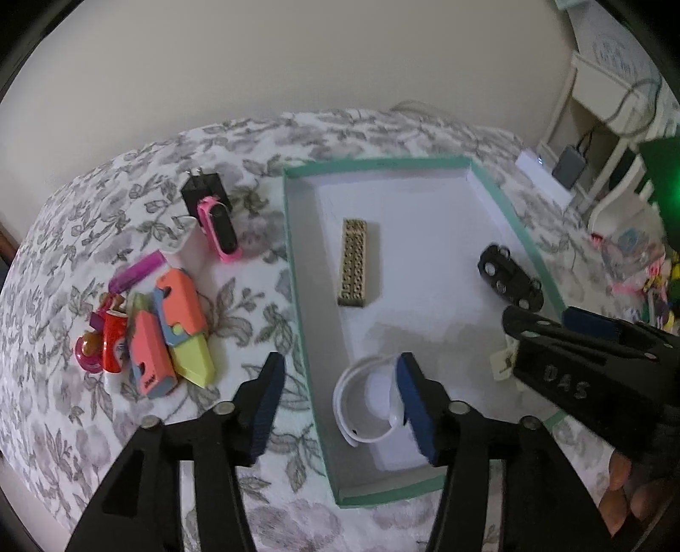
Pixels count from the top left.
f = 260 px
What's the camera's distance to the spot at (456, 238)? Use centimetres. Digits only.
24.3
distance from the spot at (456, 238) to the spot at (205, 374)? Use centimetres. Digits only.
25.8
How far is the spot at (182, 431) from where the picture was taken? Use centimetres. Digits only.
6.5
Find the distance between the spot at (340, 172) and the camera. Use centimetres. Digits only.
26.6
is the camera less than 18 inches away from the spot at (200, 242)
yep
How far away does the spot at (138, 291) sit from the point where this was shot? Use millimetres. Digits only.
215
